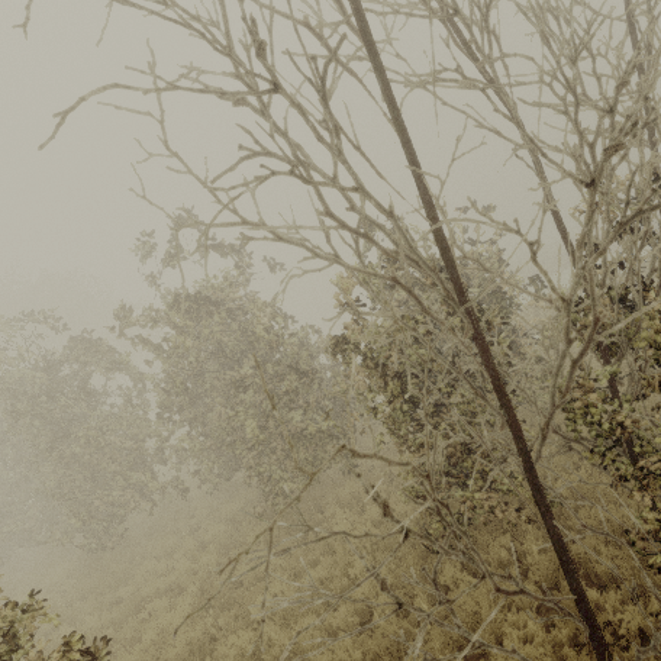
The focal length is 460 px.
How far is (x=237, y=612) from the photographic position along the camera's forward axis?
779cm

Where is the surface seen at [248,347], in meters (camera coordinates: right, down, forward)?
(-1.77, 0.41, 10.58)

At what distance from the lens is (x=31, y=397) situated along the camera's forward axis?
1238cm

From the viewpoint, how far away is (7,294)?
34.9 metres

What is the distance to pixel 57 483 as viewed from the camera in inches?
486

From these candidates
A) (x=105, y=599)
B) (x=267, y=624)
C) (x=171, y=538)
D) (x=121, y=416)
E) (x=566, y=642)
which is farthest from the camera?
(x=121, y=416)

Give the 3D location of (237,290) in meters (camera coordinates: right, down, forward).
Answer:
(-1.98, -0.82, 10.44)

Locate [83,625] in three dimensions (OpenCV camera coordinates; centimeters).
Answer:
(-476, 577, 915)

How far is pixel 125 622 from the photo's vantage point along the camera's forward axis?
9.07 metres

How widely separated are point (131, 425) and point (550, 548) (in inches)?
435

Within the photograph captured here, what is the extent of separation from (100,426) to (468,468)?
10618 mm

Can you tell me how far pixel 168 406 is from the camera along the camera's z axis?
11.5m

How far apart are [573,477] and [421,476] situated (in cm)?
559

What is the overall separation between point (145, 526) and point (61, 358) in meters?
5.92

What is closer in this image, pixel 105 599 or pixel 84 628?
pixel 84 628

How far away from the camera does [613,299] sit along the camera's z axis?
4.17 m

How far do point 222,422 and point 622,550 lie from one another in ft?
26.2

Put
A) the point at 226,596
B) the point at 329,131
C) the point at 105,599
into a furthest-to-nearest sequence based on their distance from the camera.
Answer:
1. the point at 105,599
2. the point at 226,596
3. the point at 329,131

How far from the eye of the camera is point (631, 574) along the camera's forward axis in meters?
4.84

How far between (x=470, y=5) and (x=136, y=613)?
1123cm

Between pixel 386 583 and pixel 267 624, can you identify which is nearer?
pixel 386 583

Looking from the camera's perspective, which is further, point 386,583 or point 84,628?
point 84,628

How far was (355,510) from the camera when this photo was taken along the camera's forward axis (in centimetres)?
949
